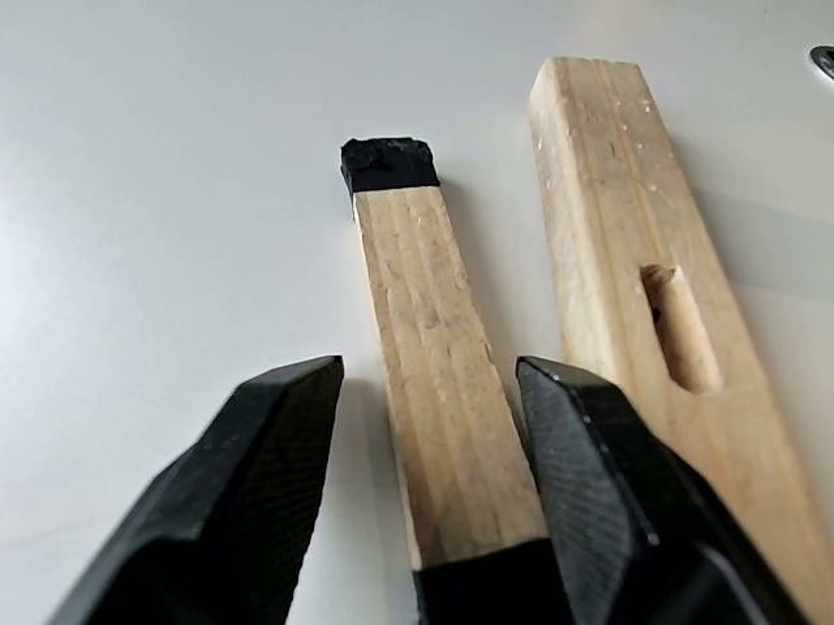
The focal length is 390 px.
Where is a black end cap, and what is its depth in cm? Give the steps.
Location: (374, 163)
Opposite edges: (341, 168), (432, 158)
Span in the image = sqrt((432 - 341)^2 + (168 - 158)^2) = 92 px
True span: about 2.8 cm
Distance from the camera = focal length * true span / span in the image = 390 * 2.8 / 92 = 11.9 cm
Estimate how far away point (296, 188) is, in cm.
12.6
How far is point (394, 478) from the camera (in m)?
0.090
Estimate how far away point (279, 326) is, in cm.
10.3
